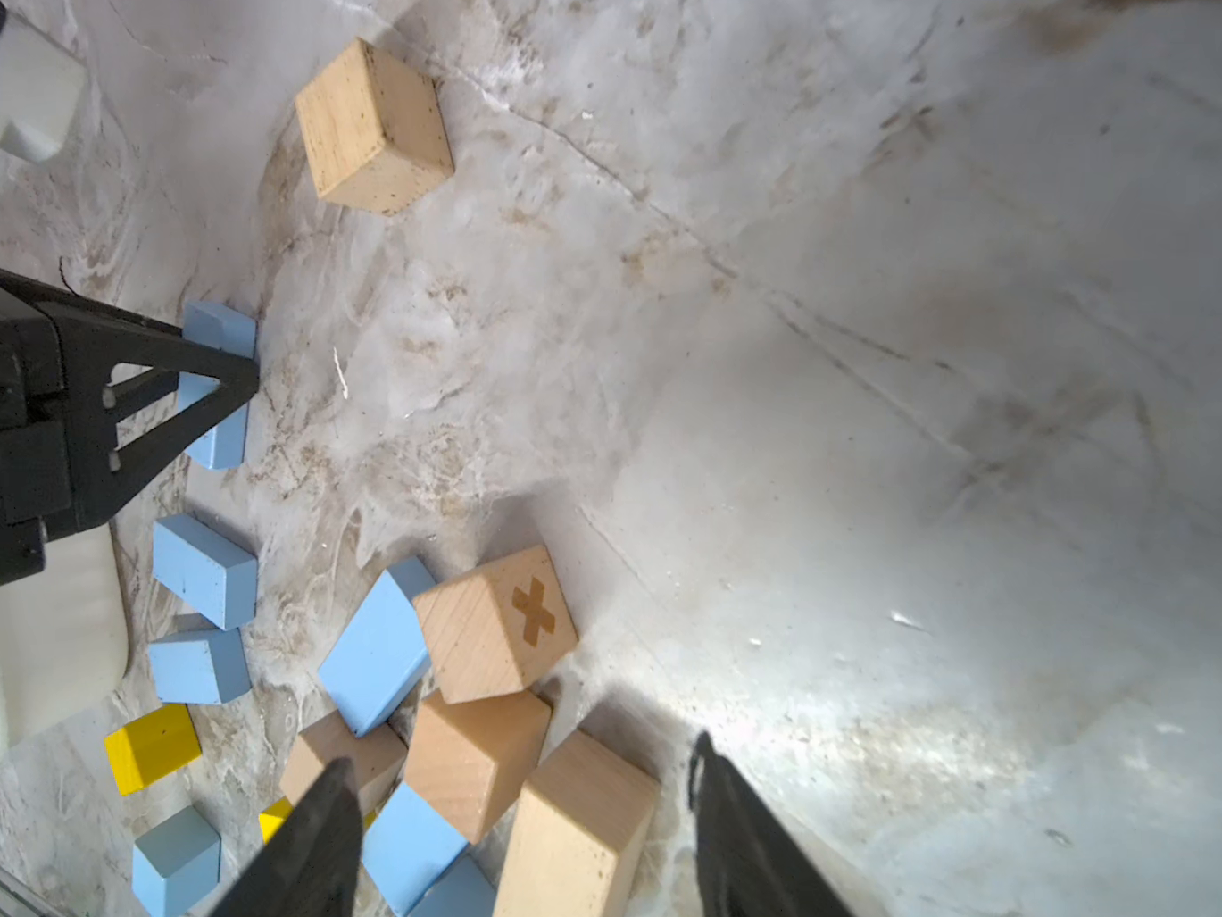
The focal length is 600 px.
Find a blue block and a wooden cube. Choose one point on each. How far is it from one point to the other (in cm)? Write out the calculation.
Blue block: at (205, 568), depth ~ 26.2 cm
Wooden cube: at (372, 125), depth ~ 16.0 cm
Offset in the image plane ~ 16.3 cm
Depth offset = 26.2 - 16.0 = 10.2 cm
Distance = sqrt(offset in the image plane**2 + depth offset**2) = sqrt(16.3**2 + 10.2**2) = 19.2 cm
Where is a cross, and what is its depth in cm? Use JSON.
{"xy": [538, 620], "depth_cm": 16.6}
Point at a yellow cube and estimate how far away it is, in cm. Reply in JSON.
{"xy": [152, 746], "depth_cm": 30.0}
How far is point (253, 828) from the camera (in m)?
0.295
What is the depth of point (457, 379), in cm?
19.2
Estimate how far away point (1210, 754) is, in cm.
10.7
